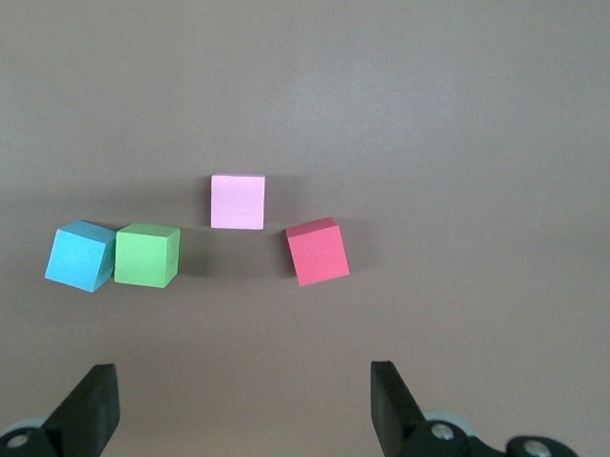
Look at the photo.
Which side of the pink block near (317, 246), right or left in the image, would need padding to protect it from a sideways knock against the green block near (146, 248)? left
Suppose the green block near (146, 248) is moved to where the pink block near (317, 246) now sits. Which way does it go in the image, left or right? right
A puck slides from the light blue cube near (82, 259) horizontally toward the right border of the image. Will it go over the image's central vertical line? yes
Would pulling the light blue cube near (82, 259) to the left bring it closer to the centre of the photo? no
